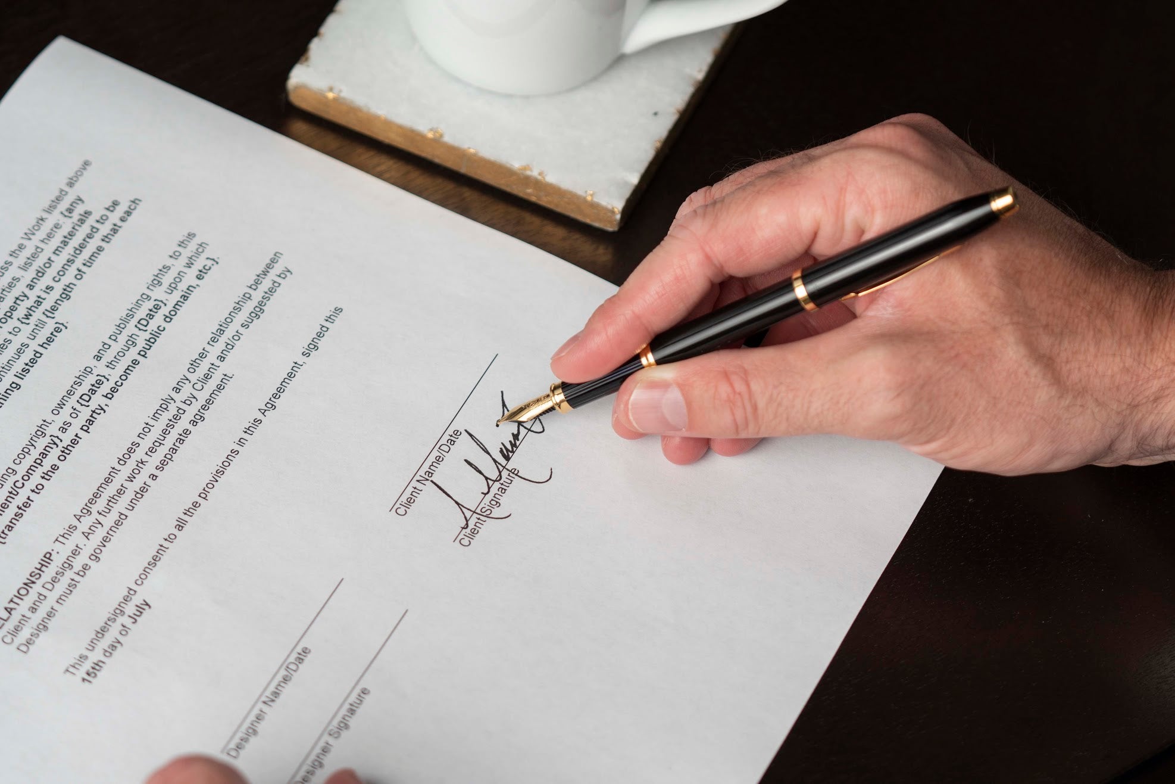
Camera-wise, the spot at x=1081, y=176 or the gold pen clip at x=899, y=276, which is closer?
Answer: the gold pen clip at x=899, y=276
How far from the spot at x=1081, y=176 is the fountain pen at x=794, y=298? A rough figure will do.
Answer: 12 cm
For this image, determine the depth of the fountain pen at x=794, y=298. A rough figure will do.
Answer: 31 cm
